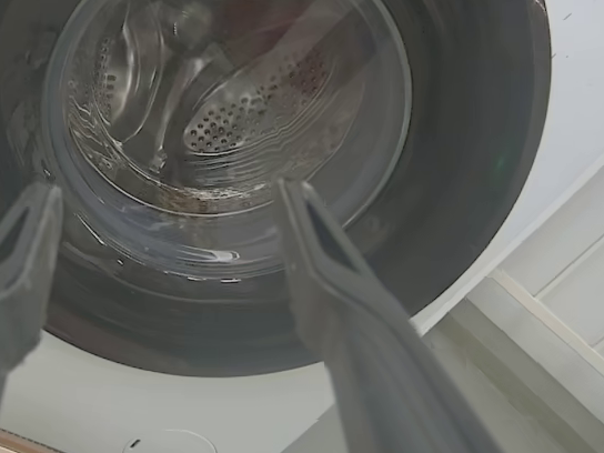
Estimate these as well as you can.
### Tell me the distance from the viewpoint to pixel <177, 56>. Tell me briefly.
The range from the camera to pixel <177, 56> is 45.3 cm.

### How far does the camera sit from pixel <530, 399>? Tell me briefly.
The camera's distance to pixel <530, 399> comes out to 205.7 cm.

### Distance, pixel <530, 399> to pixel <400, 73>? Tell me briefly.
distance from pixel <530, 399> to pixel <400, 73> is roughly 186.0 cm

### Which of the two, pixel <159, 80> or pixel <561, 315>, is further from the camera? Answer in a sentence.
Checking pixel <159, 80> against pixel <561, 315>, the farther from the camera turns out to be pixel <561, 315>.

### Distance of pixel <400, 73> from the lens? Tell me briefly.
The z-distance from the camera to pixel <400, 73> is 45.4 cm.

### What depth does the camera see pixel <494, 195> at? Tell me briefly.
The camera depth at pixel <494, 195> is 49.4 cm.

